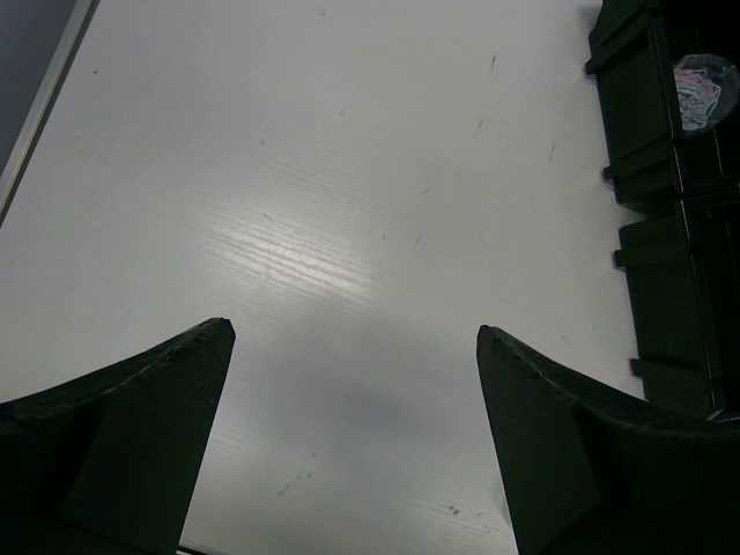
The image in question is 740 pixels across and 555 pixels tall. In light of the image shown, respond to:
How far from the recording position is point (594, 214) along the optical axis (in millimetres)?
371

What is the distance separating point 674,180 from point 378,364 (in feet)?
0.788

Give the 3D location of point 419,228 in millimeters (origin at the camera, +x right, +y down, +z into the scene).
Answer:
(38, -42, 356)

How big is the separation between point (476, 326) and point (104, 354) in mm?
280

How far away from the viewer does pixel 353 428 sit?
13.57 inches

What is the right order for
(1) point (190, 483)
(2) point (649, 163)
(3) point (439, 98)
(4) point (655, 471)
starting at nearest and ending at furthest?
(4) point (655, 471)
(1) point (190, 483)
(2) point (649, 163)
(3) point (439, 98)

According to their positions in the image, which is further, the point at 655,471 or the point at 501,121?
the point at 501,121

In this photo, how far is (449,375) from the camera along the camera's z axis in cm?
35.4

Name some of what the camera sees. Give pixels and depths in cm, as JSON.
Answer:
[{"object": "glittery roll", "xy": [703, 90], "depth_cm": 33.7}]

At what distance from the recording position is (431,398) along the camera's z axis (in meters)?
0.352

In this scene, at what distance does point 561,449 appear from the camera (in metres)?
0.084

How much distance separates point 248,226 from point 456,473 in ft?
0.816

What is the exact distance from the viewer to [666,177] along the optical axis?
1.006 feet

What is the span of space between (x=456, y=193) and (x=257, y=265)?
0.164 meters

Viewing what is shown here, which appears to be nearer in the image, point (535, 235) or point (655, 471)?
point (655, 471)

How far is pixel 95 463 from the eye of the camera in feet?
0.255

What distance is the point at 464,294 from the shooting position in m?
0.358

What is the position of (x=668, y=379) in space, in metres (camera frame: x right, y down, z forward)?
(0.218, 0.071, 0.327)
